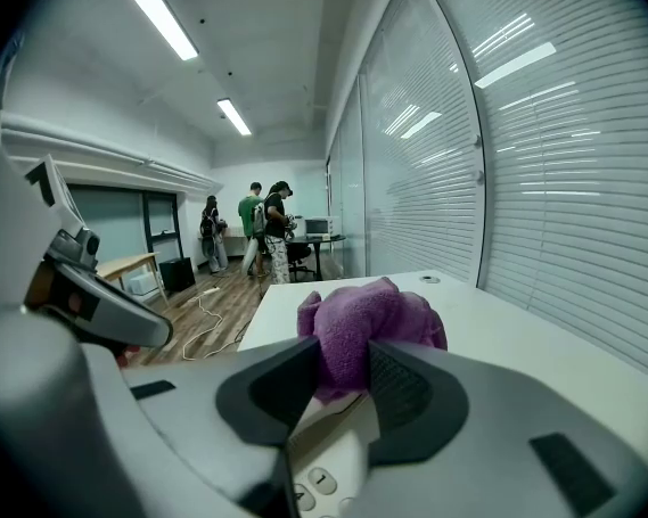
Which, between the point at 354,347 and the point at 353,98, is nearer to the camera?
the point at 354,347

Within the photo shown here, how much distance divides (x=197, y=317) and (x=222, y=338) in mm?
661

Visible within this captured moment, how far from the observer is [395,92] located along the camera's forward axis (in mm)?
668

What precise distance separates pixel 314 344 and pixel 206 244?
13.612 feet

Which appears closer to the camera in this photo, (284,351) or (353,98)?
(284,351)

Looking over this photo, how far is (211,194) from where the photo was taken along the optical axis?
3.997 metres

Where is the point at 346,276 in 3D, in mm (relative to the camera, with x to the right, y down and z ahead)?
(332, 254, 2504)

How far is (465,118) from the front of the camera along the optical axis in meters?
0.332

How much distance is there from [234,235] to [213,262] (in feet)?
3.292

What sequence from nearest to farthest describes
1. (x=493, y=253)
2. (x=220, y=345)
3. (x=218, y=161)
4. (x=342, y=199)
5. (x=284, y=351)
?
1. (x=284, y=351)
2. (x=493, y=253)
3. (x=220, y=345)
4. (x=342, y=199)
5. (x=218, y=161)

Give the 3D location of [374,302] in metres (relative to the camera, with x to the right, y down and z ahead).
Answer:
(0.032, 0.028, 0.106)

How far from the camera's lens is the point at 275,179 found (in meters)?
4.173

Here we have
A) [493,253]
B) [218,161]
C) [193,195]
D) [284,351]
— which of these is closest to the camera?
[284,351]

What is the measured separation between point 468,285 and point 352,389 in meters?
0.539

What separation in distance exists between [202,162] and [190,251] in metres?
2.165

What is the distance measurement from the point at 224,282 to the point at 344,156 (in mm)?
2822

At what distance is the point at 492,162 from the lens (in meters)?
0.301

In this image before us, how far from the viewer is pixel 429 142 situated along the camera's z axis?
0.527 m

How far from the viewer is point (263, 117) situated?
3286 millimetres

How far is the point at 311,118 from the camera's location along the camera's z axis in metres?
3.523

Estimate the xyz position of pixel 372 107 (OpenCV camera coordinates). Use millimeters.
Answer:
(343, -1134, 987)

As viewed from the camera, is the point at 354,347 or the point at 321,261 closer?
the point at 354,347

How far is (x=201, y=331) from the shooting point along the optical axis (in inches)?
60.42
